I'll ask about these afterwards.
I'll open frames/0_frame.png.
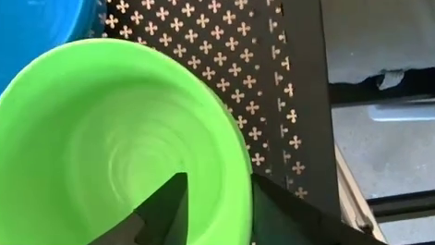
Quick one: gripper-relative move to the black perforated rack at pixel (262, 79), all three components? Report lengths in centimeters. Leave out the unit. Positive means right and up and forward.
3, 2, 9
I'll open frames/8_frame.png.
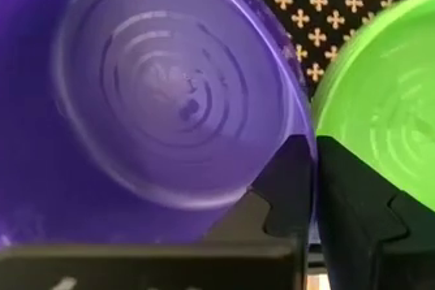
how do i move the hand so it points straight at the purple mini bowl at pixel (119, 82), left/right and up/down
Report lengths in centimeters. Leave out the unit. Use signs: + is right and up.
-6, 1
